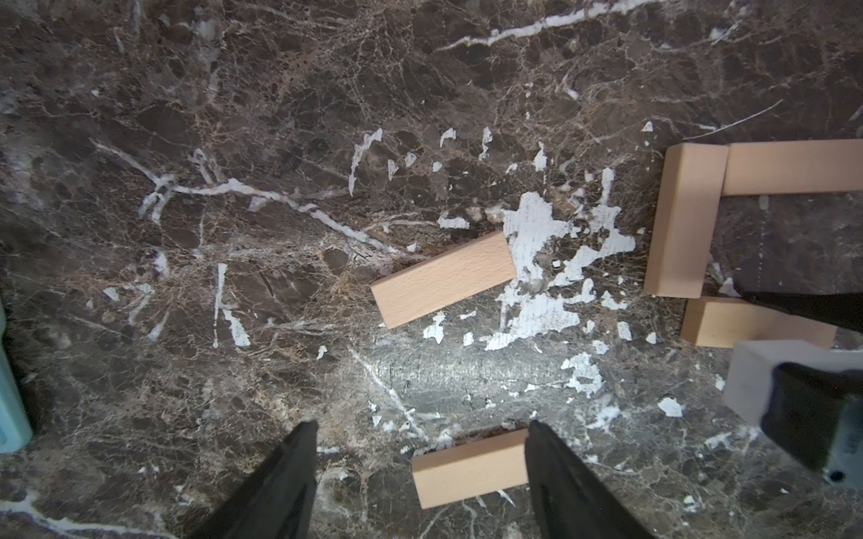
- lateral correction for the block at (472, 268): right
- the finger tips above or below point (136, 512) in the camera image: above
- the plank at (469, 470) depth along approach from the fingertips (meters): 0.067
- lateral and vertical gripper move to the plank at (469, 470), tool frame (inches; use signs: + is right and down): [1.3, 4.9]
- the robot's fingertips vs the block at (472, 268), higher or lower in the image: lower
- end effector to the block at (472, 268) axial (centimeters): 10.7
